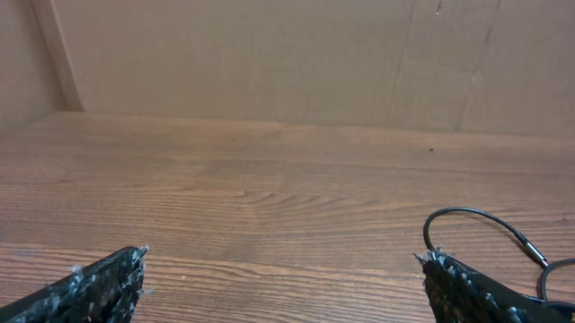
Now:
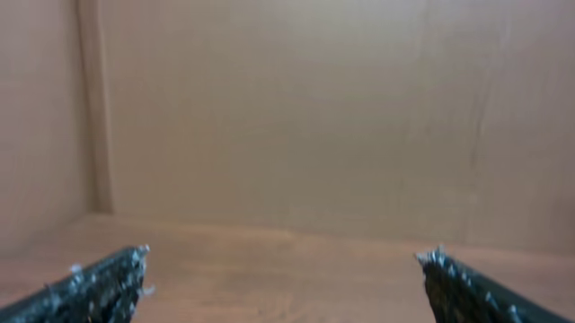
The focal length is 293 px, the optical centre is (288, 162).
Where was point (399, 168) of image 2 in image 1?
[399, 45]
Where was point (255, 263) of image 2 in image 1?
[241, 152]
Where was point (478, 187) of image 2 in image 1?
[485, 67]
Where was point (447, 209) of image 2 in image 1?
[448, 93]
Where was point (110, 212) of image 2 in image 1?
[79, 110]
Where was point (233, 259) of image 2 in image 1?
[216, 149]
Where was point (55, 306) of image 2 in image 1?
on the gripper
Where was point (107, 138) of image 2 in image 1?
[53, 19]
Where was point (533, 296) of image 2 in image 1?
[526, 173]
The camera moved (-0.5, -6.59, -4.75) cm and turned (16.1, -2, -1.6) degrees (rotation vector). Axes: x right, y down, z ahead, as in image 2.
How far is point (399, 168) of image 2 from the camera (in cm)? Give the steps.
Same point in image 1: (399, 45)
Lens distortion: small
Corrected for the turn = (399, 45) rotated by (-16.1, 2, 1.6) degrees = (405, 135)
Shift in y = 135 - 168 = -33 px
Pixels from centre = 135 - 162 = -27 px
Depth = (focal length * move down - pixels from centre * move ahead) / shift = (293 * (-6.59) - (-27) * (-4.75)) / (-33) = (-1930.87 - 128.25) / (-33) = -2059.12 / (-33) = 62.4 cm
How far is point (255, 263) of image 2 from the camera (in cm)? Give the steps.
Same point in image 1: (241, 152)
Lens distortion: small
Corrected for the turn = (241, 152) rotated by (-16.1, 2, 1.6) degrees = (249, 234)
Shift in y = 234 - 263 = -29 px
Pixels from centre = 234 - 162 = 72 px
Depth = (focal length * move down - pixels from centre * move ahead) / shift = (293 * (-6.59) - 72 * (-4.75)) / (-29) = (-1930.87 - (-342)) / (-29) = -1588.87 / (-29) = 54.8 cm
